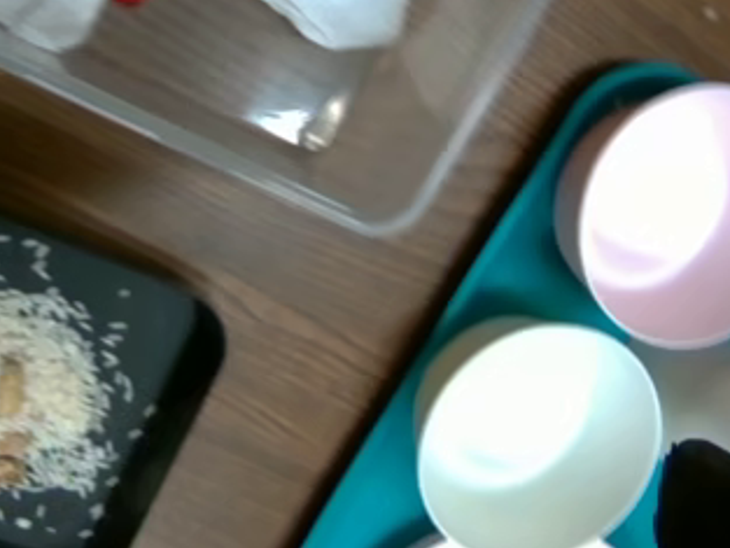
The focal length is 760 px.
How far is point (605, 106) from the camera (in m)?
0.367
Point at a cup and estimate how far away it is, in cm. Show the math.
Location: (539, 411)
Edge pixels: (420, 440), (661, 440)
Apparent span = 661 - 420 = 241 px
Physical span ≈ 11.5 cm
Depth = focal length * physical span / apparent span = 760 * 11.5 / 241 = 36.3 cm
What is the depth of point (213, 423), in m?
0.366
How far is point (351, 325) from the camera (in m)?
0.371
